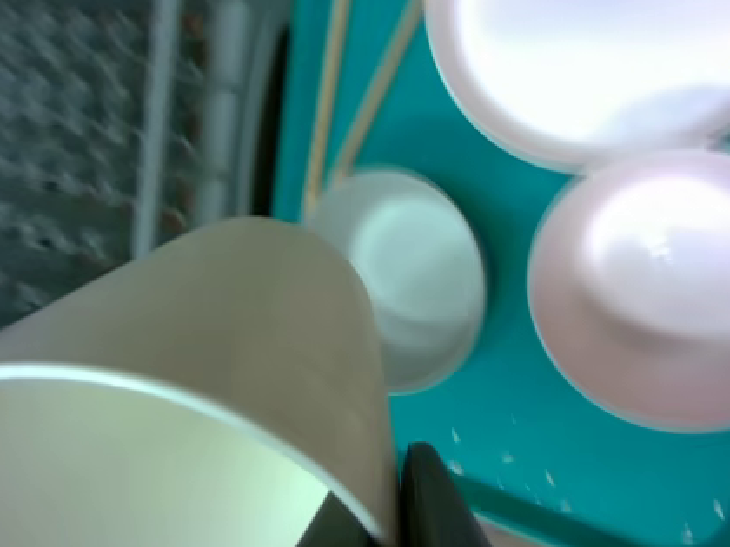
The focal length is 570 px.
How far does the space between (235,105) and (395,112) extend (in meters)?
0.095

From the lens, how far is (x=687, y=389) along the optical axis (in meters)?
0.246

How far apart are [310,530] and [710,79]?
0.274 m

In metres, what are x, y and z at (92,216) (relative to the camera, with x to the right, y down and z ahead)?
(-0.225, -0.048, 0.479)

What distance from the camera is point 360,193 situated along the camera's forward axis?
0.315 metres

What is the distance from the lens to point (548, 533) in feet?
0.992

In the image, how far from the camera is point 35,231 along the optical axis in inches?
20.65

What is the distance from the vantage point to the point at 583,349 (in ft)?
0.867

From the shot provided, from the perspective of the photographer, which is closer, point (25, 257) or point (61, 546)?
point (61, 546)

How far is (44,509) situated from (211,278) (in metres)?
0.052

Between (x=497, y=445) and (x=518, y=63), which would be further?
(x=497, y=445)

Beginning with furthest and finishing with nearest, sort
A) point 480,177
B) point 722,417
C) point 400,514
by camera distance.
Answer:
point 480,177 > point 722,417 > point 400,514

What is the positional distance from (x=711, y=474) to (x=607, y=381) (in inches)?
2.98

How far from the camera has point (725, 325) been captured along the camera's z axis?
0.249 meters

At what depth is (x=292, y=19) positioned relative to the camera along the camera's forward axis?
353mm

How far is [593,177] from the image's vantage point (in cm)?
23.8

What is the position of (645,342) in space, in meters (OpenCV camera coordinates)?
(0.137, 0.034, 0.268)

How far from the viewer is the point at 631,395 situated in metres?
0.250

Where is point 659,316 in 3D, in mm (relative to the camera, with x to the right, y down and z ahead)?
(143, 21, 266)

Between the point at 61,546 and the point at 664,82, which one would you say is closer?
the point at 61,546

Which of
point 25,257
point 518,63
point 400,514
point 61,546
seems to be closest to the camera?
point 400,514

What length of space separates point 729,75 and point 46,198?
20.62 inches

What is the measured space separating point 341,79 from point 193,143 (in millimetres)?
99
